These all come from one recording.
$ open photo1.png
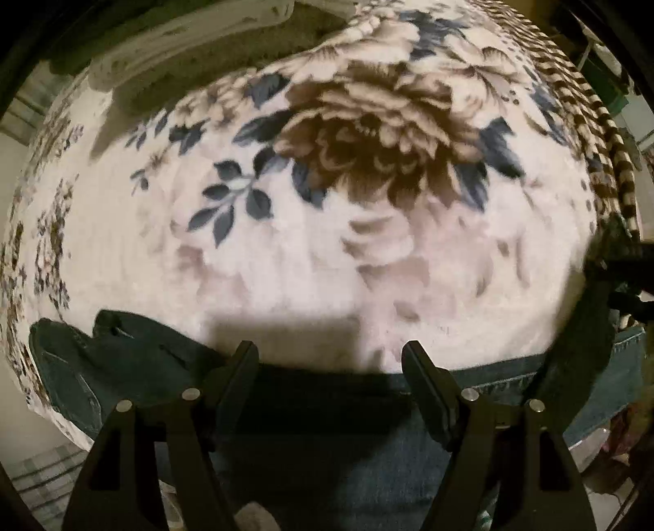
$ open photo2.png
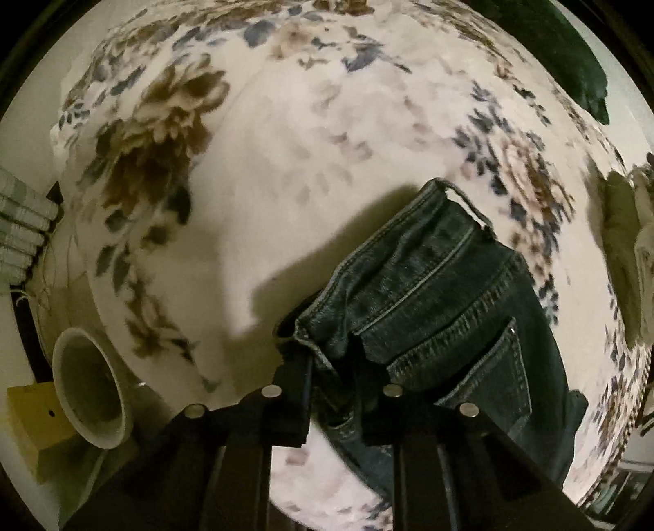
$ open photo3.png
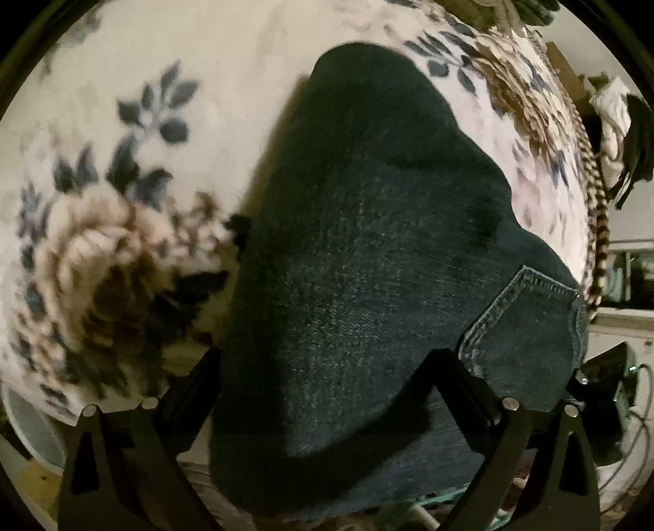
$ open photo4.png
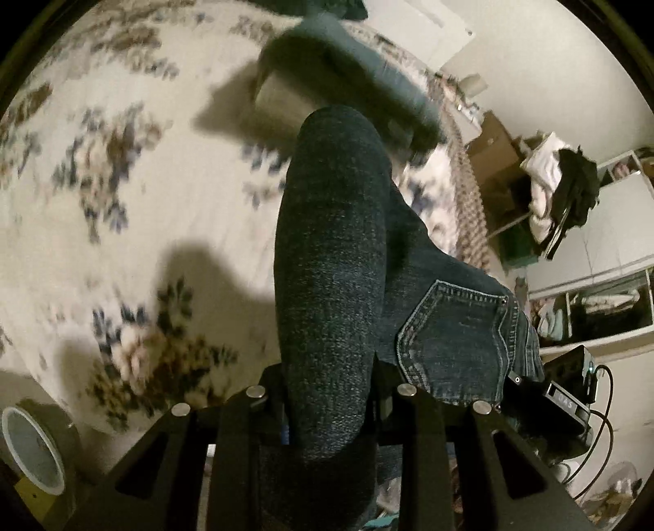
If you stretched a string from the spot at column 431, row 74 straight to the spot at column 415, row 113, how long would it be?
56.5 inches.
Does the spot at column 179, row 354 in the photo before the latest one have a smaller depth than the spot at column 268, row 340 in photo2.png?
Yes.
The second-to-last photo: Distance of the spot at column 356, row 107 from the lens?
3.6 inches.
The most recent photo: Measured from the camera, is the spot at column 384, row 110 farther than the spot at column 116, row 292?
Yes.
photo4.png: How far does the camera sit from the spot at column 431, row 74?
44.5 inches.
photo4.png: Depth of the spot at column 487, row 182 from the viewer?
68.6 inches.
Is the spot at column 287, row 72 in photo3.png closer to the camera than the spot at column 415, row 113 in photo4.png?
Yes.
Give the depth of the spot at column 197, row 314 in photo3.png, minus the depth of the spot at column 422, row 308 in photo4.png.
-3.4 inches.
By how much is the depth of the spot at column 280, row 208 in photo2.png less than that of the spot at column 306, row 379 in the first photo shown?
1.4 inches.
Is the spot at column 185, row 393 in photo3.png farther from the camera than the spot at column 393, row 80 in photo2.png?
No.
